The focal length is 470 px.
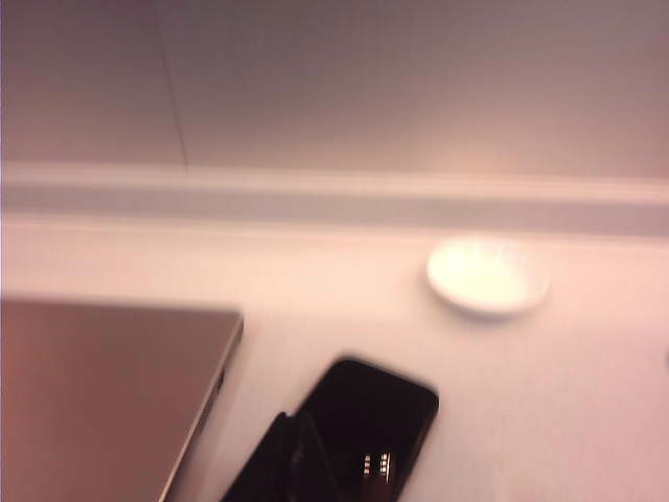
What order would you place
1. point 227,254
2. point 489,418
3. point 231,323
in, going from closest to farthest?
1. point 489,418
2. point 231,323
3. point 227,254

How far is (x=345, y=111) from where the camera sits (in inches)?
18.42

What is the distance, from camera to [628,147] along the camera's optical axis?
457mm

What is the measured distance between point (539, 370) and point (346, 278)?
18.5 centimetres

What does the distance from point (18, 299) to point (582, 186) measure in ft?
1.745

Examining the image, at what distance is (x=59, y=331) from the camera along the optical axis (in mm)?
367

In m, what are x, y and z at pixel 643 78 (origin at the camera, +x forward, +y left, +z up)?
(0.422, -0.268, 0.151)

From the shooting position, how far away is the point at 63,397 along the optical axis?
1.022ft

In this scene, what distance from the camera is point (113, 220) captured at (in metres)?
0.549

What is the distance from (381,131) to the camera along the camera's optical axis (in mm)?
475

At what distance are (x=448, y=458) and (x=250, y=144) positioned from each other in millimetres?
353

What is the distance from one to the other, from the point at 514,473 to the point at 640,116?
34.5cm

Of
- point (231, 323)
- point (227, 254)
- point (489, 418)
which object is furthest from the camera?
point (227, 254)

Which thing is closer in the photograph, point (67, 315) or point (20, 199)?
point (67, 315)

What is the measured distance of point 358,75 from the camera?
44.7 cm

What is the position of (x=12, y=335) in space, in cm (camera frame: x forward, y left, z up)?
(36.4, 25.1, -6.6)

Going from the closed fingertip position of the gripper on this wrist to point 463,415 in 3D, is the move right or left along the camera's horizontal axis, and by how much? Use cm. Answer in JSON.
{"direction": "right", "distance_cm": 9.1}

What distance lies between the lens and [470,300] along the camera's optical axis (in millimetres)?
407

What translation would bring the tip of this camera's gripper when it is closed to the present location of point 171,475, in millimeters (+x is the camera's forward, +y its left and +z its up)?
(168, 84, -88)

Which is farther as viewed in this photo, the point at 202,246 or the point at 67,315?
the point at 202,246

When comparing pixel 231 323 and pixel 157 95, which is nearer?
pixel 231 323

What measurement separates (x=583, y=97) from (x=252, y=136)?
1.047 feet

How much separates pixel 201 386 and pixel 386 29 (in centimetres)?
33.3

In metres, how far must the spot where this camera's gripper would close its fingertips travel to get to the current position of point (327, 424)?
0.220

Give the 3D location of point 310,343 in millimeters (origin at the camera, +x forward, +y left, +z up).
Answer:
(380, 24, -75)

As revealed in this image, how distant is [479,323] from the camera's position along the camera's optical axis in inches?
15.60

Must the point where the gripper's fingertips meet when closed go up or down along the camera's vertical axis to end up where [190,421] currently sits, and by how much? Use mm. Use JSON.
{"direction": "down", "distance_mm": 69}
